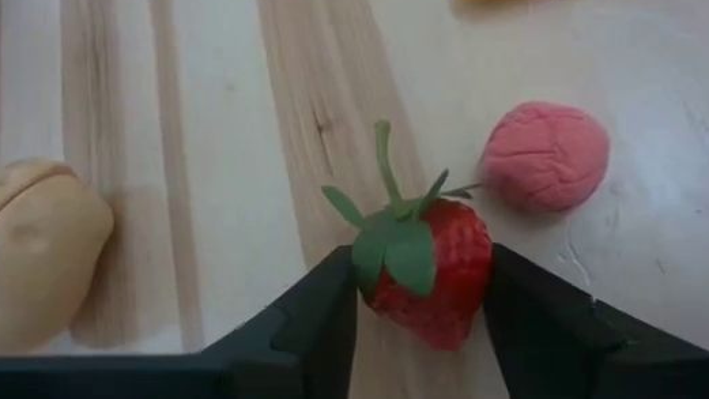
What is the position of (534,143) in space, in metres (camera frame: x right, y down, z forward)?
(0.039, -0.012, 0.093)

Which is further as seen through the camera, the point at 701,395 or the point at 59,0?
the point at 59,0

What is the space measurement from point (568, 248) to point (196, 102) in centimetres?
12.4

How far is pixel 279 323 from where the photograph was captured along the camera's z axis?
68mm

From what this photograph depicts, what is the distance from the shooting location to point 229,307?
0.13 metres

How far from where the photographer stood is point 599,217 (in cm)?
10.5

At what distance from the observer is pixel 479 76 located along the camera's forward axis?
0.398 ft

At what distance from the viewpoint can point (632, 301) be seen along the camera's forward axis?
0.10 m

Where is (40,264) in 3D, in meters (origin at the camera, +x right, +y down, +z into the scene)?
(-0.086, 0.018, 0.125)

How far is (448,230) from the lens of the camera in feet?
0.30

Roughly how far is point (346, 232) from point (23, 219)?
0.286 ft

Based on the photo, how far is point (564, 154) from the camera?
0.300 feet

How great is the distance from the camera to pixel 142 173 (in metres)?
0.15

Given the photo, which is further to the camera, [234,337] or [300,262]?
[300,262]

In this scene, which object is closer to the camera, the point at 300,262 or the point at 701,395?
the point at 701,395

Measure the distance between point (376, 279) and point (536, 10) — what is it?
0.09m

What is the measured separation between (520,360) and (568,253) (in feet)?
0.12
